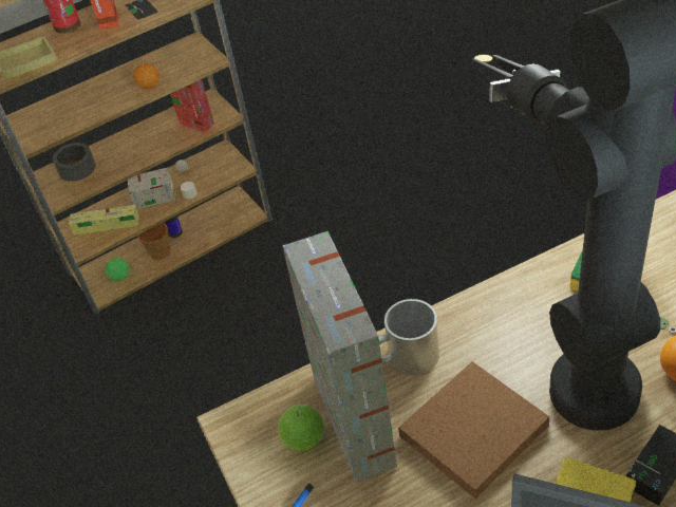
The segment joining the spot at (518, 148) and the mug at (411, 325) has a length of 5.6 ft.
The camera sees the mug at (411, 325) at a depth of 4.4 ft.
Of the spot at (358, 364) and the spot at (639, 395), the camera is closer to the spot at (358, 364).
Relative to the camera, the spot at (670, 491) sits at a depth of 3.8 ft.
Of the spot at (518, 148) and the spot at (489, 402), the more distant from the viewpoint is the spot at (518, 148).
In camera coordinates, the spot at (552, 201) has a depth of 9.0 ft.
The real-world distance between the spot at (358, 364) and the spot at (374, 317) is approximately 4.8 ft.
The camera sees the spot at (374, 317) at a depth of 8.2 ft.
